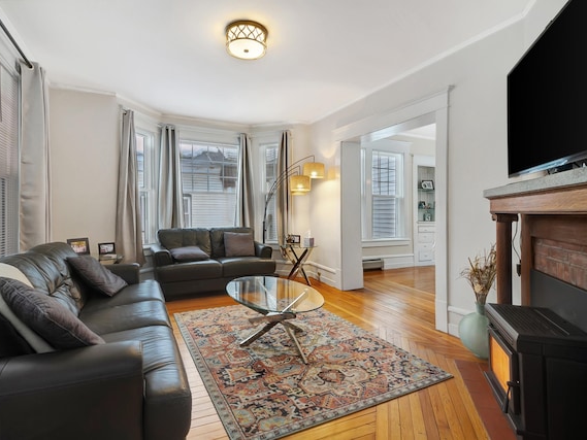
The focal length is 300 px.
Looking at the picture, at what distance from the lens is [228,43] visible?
8.19 ft

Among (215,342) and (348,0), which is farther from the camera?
(215,342)

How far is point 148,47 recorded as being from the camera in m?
2.75

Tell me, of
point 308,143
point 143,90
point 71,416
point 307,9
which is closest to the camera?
point 71,416

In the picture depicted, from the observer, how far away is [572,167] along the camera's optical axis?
5.04 ft

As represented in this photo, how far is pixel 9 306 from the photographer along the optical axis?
1.16m

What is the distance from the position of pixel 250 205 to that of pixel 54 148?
2.82m

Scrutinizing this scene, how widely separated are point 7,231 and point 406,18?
392 cm

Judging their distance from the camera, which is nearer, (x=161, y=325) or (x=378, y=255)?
(x=161, y=325)

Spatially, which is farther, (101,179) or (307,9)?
(101,179)

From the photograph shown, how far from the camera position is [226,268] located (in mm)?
4120

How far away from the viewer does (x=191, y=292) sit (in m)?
3.94

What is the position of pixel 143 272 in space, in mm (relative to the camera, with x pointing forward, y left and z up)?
(4416, 2273, -798)

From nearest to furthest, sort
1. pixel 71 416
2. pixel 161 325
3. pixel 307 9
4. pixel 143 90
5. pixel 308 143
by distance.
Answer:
pixel 71 416 < pixel 161 325 < pixel 307 9 < pixel 143 90 < pixel 308 143

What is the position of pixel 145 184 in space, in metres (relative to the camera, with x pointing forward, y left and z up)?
(4.56, 2.32, 0.55)

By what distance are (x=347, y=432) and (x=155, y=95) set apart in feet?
13.9

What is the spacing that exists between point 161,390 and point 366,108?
3.76 m

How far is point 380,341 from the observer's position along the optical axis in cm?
267

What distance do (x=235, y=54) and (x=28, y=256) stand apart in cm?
222

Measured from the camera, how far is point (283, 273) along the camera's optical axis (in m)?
5.32

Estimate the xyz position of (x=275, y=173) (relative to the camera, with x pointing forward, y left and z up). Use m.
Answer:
(5.39, 0.33, 0.84)

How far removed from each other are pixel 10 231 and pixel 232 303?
2371 millimetres

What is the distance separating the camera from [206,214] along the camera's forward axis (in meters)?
5.21
